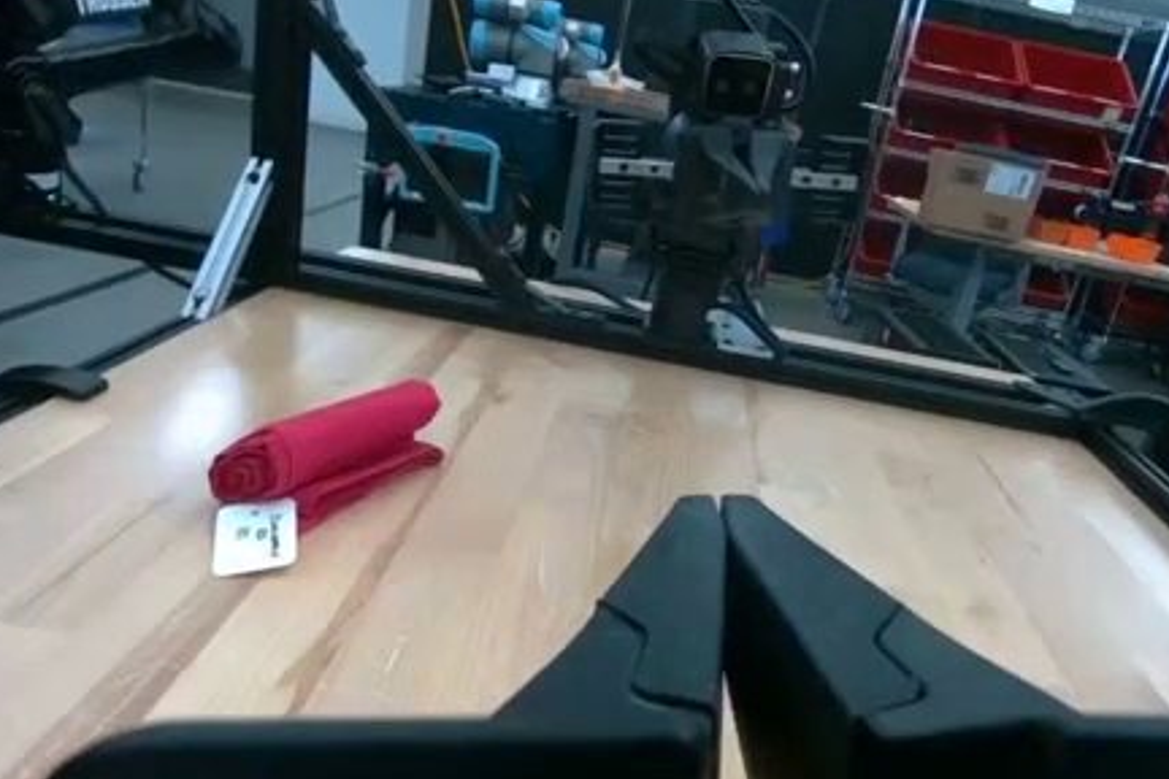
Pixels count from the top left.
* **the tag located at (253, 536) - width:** 34 millimeters
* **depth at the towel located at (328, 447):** 424 millimeters
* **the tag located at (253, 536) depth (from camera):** 375 millimeters
